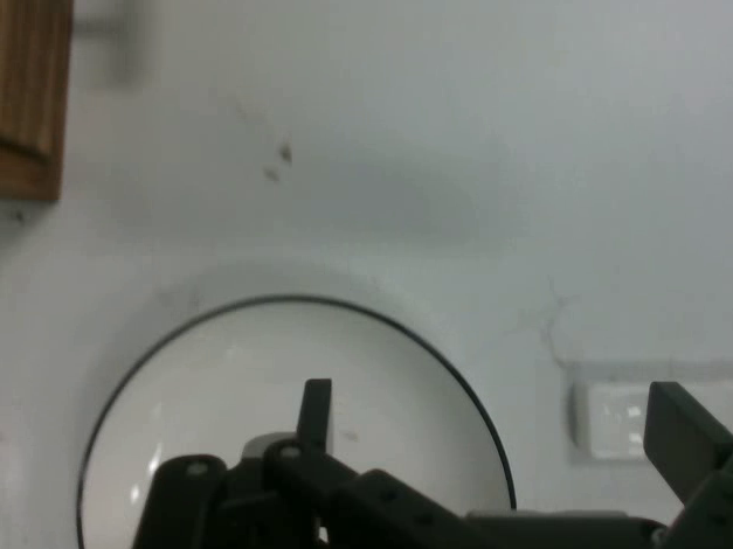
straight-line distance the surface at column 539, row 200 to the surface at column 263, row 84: 140 millimeters.
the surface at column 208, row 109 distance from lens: 339 millimeters.
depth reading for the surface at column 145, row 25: 342 millimeters.
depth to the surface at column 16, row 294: 341 millimeters.
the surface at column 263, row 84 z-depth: 337 millimeters.
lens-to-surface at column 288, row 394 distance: 313 millimeters.
